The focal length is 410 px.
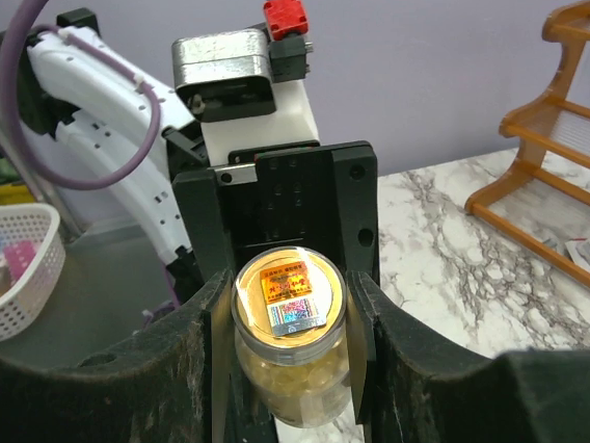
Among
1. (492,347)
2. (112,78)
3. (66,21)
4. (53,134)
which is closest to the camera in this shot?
(112,78)

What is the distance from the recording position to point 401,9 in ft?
2.15

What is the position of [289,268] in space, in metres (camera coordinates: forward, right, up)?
(0.144, -0.002, -0.017)

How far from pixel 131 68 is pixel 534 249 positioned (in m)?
0.58

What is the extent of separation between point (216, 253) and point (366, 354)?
12.9 centimetres

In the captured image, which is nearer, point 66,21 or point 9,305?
point 66,21

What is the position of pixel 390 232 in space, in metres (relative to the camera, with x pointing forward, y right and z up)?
(0.685, 0.161, -0.019)

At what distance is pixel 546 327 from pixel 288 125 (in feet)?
1.61

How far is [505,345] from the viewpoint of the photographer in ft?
1.66

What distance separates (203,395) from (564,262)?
62.1cm

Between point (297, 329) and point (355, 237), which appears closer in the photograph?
point (297, 329)

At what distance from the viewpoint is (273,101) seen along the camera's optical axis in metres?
0.20

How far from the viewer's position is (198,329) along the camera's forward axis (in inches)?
3.64

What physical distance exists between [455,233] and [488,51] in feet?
1.14

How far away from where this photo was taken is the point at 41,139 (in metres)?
0.67

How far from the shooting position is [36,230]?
70.7cm

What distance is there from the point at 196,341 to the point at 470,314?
21.12 inches

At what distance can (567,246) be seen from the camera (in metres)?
0.59

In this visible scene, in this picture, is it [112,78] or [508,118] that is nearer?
[112,78]

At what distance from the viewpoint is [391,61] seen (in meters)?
0.71

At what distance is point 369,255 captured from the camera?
8.01 inches

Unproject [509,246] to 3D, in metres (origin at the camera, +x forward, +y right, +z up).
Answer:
(0.629, 0.339, -0.040)

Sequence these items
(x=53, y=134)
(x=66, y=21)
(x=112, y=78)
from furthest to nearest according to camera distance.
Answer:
(x=53, y=134) > (x=66, y=21) > (x=112, y=78)
